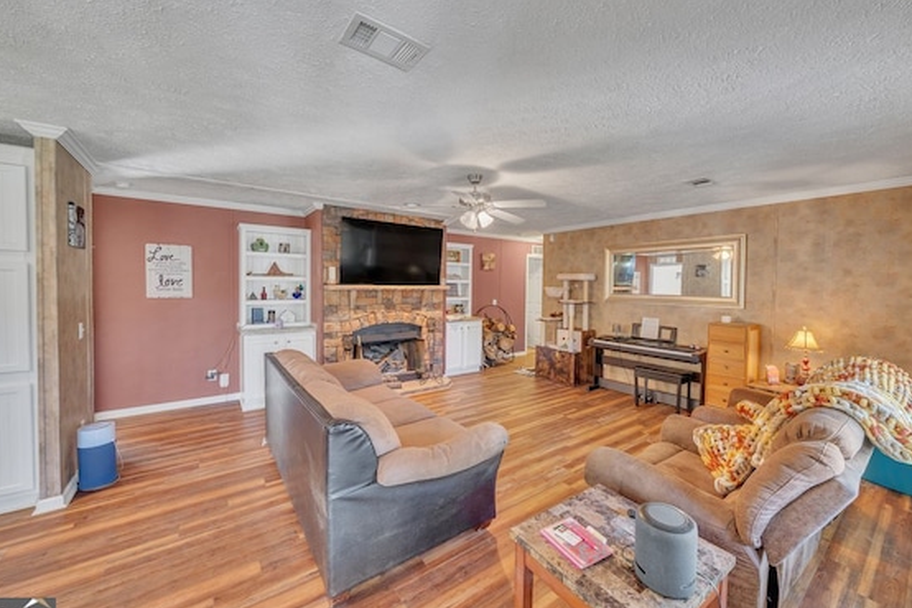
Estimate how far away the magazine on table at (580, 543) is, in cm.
137.2
